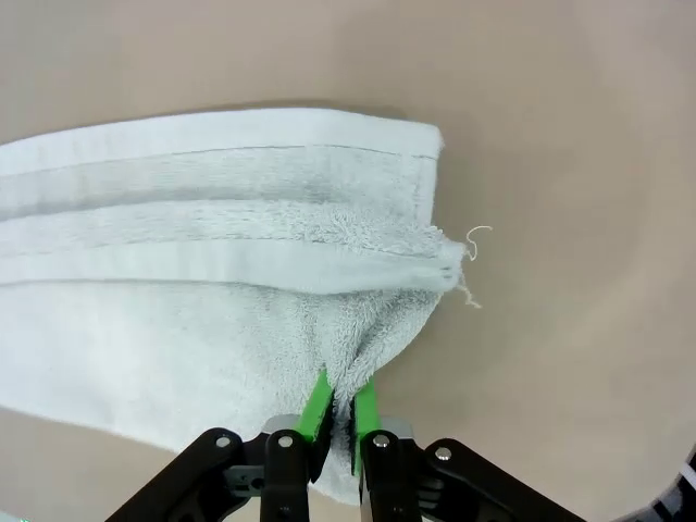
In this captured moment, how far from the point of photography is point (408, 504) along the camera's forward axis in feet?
0.25

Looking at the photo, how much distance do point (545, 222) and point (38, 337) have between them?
27.8cm

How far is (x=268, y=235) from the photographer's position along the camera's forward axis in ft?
0.47

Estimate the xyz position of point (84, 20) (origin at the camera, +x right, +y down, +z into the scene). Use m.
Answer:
(-0.130, -0.122, 0.132)

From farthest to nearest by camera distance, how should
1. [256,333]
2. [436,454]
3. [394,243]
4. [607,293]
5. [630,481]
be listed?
[630,481] > [607,293] > [256,333] > [394,243] > [436,454]

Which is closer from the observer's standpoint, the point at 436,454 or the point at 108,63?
the point at 436,454

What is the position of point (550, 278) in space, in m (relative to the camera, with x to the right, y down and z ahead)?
(0.108, 0.005, 0.195)

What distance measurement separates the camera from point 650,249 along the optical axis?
19.2 centimetres

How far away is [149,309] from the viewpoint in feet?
0.53

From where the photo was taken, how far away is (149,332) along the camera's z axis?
0.538ft

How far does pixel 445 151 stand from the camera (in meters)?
0.17

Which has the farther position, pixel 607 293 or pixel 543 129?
pixel 607 293

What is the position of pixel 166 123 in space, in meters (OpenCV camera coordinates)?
(-0.076, -0.060, 0.143)

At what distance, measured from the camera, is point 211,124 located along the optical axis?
14.2 centimetres

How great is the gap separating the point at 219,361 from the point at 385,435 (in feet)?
0.31

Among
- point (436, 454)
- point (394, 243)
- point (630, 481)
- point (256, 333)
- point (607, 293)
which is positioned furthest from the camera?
point (630, 481)

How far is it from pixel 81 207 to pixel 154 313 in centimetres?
6.0

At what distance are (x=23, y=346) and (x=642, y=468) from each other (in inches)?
20.16

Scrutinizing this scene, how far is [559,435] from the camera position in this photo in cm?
23.9

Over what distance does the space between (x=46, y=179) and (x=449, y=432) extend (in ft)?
0.86

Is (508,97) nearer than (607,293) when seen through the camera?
Yes

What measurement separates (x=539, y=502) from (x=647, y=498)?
17.05 inches

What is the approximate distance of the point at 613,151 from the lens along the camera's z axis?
0.17 metres
